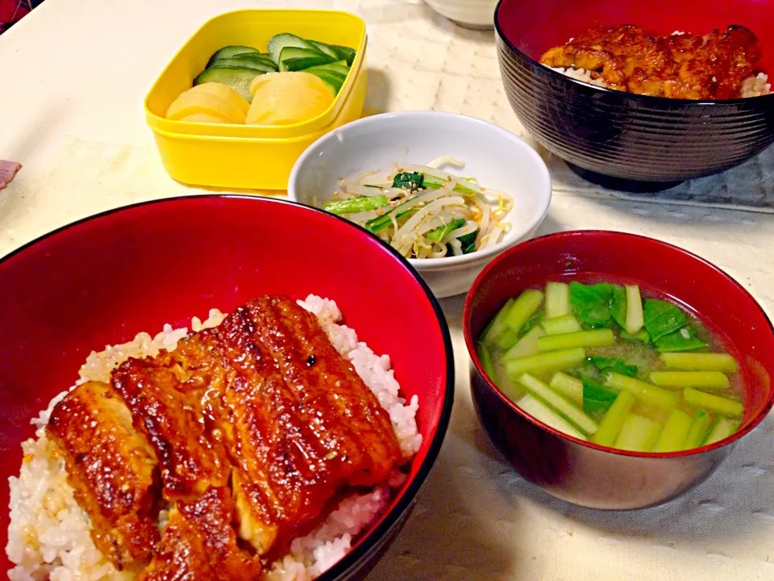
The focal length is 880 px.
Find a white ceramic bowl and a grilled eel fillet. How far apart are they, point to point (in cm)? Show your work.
White ceramic bowl: pixel (423, 148), depth ~ 46.1 cm
Grilled eel fillet: pixel (663, 60), depth ~ 44.6 cm
Gap in the image plane ~ 12.7 cm
Depth gap = 46.1 - 44.6 = 1.5 cm
Straight-line distance = sqrt(gap in the image plane**2 + depth gap**2) = sqrt(12.7**2 + 1.5**2) = 12.8 cm
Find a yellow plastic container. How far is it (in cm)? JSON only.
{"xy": [250, 141], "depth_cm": 43.8}
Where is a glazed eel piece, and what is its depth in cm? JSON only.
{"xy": [109, 472], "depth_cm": 30.1}
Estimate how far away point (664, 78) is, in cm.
43.6
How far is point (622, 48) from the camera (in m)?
0.46
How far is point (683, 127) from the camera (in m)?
0.40
